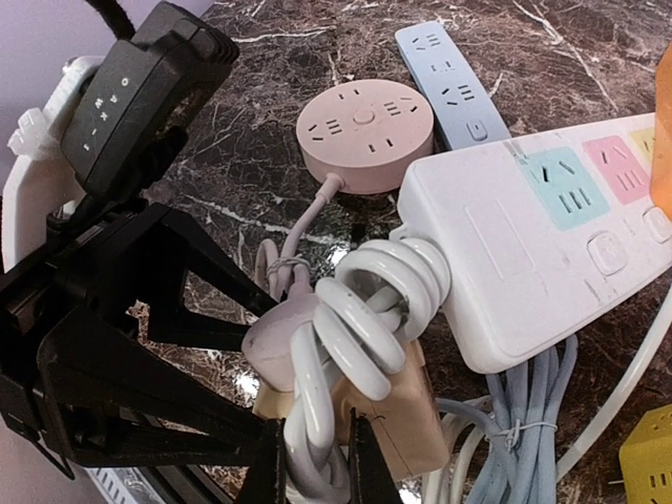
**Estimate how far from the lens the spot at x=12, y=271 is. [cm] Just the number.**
8

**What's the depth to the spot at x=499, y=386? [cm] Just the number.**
16

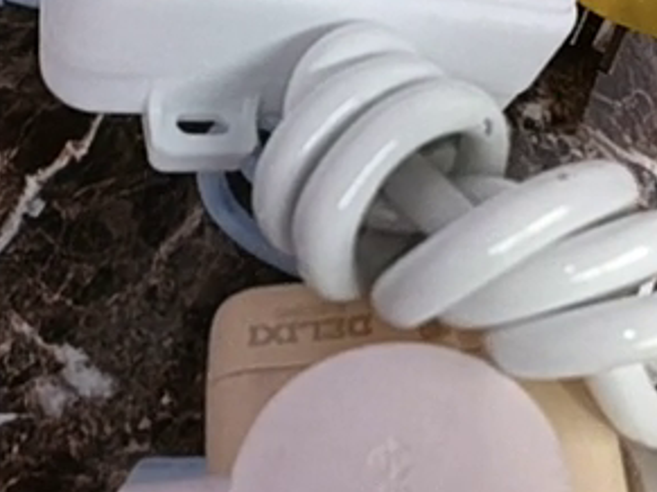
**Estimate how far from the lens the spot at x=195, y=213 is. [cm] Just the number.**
19

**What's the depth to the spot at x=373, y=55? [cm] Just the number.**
9

